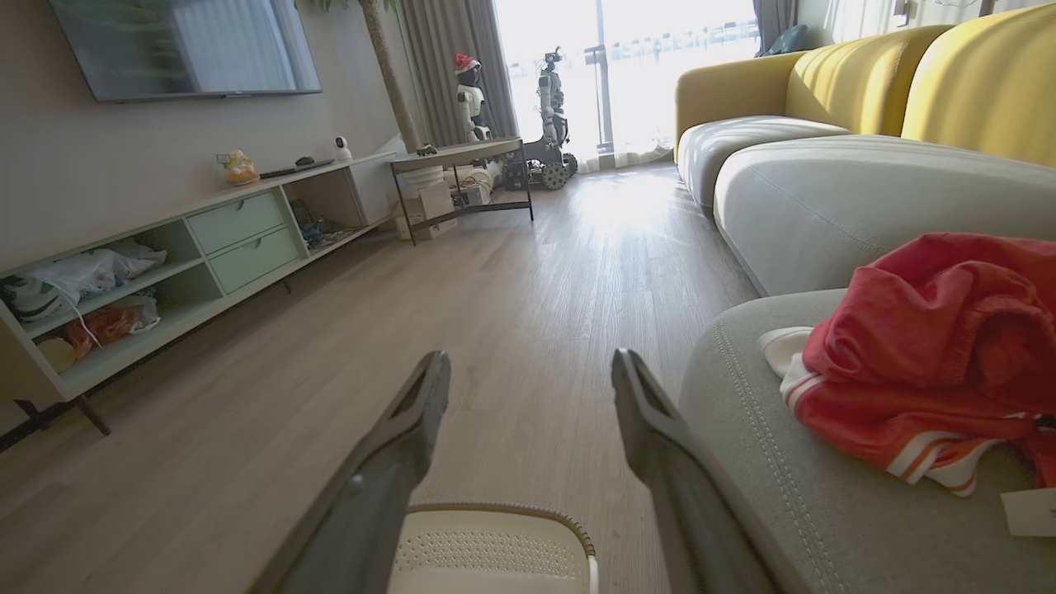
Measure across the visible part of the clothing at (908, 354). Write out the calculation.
Actual size ≈ 13.8 cm
Endpoints: (908, 243), (908, 481)
Apparent size = 481 - 243 = 238 px
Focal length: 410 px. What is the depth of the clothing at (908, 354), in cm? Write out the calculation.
Depth = focal length × actual size / apparent size = 410 × 13.8 / 238 = 23.8 cm
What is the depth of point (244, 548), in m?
0.706
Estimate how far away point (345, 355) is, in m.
1.300
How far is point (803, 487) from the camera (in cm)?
27.5
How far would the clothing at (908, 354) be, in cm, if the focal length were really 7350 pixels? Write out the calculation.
Depth = focal length × actual size / apparent size = 7350 × 13.8 / 238 = 426.2 cm
